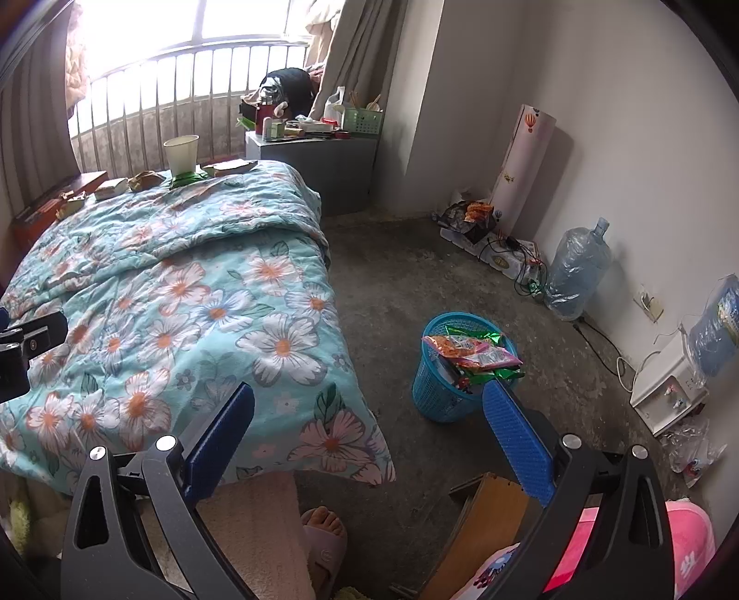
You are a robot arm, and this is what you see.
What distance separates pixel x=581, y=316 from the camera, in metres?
Estimated at 1.156 m.
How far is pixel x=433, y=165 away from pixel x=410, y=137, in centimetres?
roughly 22.1 cm
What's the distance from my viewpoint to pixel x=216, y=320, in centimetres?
Looks like 23.5 cm.
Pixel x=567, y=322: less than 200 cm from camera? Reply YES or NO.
YES
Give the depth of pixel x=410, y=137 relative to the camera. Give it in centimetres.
I'd say 117.7 cm.
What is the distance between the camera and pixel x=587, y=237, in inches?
36.5 in from the camera.
